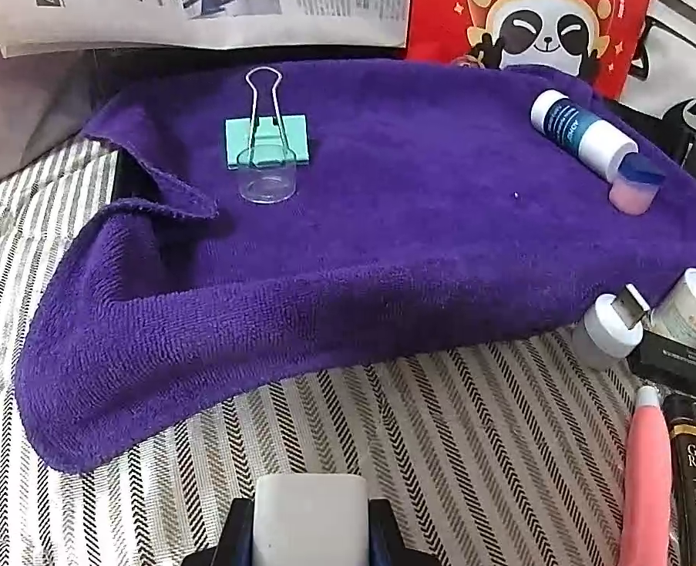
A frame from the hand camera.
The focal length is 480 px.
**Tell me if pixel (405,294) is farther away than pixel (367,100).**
no

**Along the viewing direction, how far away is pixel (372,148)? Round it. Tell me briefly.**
Pixel (372,148) sits about 26 centimeters away.

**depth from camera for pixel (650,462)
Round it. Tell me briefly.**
Close to 13 centimeters.

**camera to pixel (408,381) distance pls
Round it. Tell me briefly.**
It's about 15 centimeters away.

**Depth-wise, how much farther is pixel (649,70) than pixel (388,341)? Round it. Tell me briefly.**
The gap is 21 centimeters.

